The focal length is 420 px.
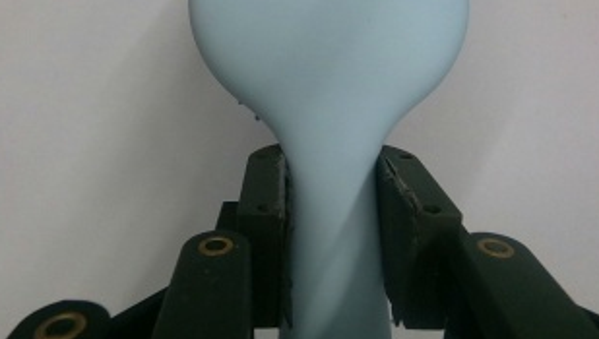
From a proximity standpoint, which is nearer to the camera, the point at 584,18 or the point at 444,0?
the point at 444,0

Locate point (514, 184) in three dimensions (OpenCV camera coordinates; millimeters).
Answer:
(90, 6, 177)

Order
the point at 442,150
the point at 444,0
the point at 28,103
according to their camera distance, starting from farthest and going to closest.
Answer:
the point at 28,103 > the point at 442,150 > the point at 444,0

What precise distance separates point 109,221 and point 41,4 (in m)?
0.128

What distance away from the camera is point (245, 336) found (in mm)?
53

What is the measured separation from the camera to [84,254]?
7.27 inches

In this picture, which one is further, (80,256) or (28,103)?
(28,103)

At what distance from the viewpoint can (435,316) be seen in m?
0.077

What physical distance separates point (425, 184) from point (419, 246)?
16 millimetres

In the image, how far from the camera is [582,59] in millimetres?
188

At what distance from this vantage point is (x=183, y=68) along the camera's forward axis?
203mm

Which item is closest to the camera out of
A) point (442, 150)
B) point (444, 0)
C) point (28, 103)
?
point (444, 0)

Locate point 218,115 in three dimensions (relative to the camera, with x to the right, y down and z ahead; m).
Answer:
(-0.038, -0.025, 0.195)

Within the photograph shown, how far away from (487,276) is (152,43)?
0.194 m

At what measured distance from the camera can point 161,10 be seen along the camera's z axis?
0.694 feet

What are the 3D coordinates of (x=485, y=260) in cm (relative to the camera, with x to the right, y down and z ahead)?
(2.9, 1.4, 6.7)

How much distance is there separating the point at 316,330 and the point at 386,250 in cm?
2.2

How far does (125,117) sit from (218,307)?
16.5 centimetres

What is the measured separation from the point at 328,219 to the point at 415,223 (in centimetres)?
2.3

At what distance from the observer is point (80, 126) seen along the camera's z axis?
0.656ft

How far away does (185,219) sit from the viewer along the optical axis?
185 millimetres

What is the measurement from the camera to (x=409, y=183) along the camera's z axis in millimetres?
85

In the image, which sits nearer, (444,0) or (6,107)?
(444,0)
